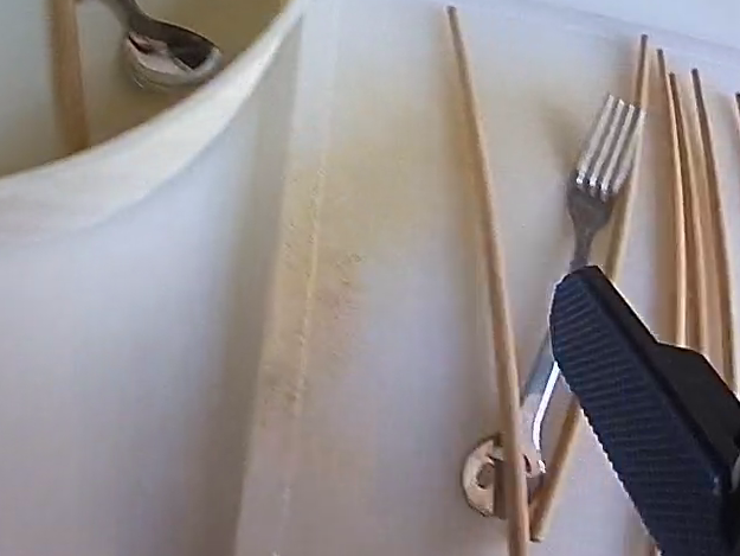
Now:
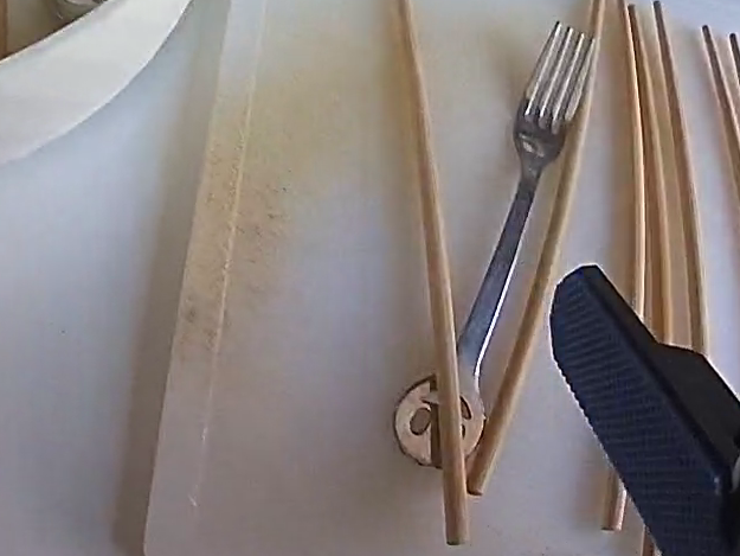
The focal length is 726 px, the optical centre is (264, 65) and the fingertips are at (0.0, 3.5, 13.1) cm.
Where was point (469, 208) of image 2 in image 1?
[529, 274]
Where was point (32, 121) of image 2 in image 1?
[112, 193]
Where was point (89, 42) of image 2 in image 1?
[182, 126]
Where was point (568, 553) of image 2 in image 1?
out of view
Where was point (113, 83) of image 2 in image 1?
[191, 152]
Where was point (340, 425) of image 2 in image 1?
[412, 481]
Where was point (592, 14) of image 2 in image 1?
[637, 83]
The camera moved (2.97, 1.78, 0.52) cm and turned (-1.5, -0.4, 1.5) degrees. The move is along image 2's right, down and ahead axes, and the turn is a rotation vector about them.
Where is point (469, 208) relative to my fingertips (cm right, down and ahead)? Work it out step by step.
In image 1: (529, 274)
Lens distortion: too large to triangulate
Depth by eye: about 24.5 cm
Right of the camera: about 7.2 cm
Down from the camera: about 5.0 cm
From the fingertips = (right, down, depth) - fingertips = (7.2, 5.0, 24.5) - (0.0, 3.5, 13.1) = (7.2, 1.5, 11.4) cm
Between the fingers? no
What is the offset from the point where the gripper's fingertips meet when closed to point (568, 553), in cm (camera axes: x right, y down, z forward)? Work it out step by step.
In image 1: out of view, so can't triangulate
Depth by eye: about 17.8 cm
Right of the camera: about 9.7 cm
Down from the camera: about 15.5 cm
From the fingertips = (right, down, depth) - fingertips = (9.7, 15.5, 17.8) - (0.0, 3.5, 13.1) = (9.7, 12.0, 4.7) cm
Between the fingers? no
